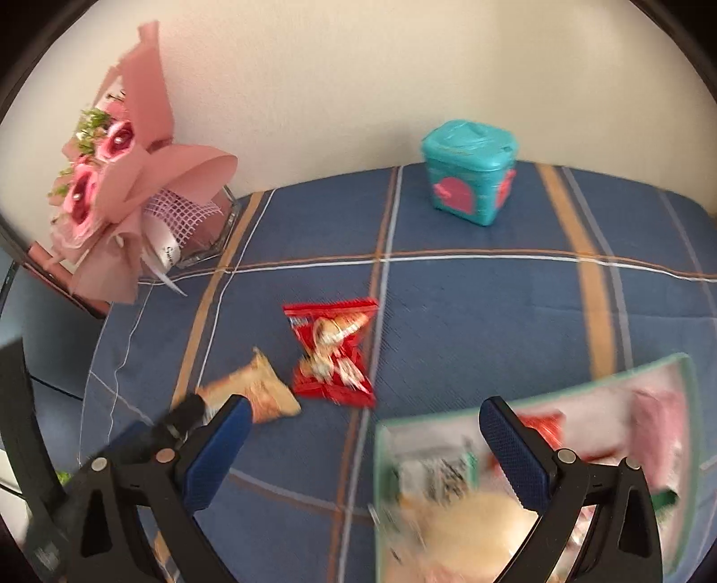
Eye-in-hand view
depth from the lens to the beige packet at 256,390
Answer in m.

~0.207 m

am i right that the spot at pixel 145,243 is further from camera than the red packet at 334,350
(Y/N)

Y

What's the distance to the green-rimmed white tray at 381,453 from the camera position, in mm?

~167 mm

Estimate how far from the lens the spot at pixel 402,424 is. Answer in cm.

~17.3 cm

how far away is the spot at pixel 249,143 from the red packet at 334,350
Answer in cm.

~32.8 cm

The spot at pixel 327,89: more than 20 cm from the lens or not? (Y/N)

Y

